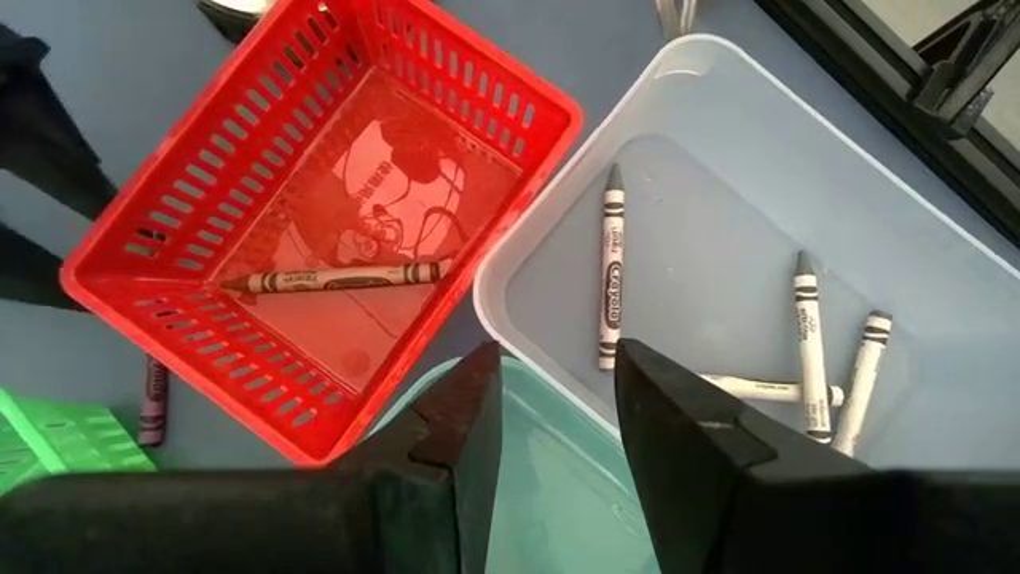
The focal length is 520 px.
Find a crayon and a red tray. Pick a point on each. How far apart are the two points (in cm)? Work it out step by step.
Crayon: at (611, 294), depth ~ 21.8 cm
Red tray: at (367, 145), depth ~ 23.0 cm
Offset in the image plane ~ 12.4 cm
Depth offset = 23.0 - 21.8 = 1.2 cm
Total distance = sqrt(offset in the image plane**2 + depth offset**2) = sqrt(12.4**2 + 1.2**2) = 12.5 cm
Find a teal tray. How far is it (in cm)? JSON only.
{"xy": [568, 518], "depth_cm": 21.7}
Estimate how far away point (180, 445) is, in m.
0.219
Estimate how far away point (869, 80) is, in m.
0.224
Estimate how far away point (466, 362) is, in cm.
9.3
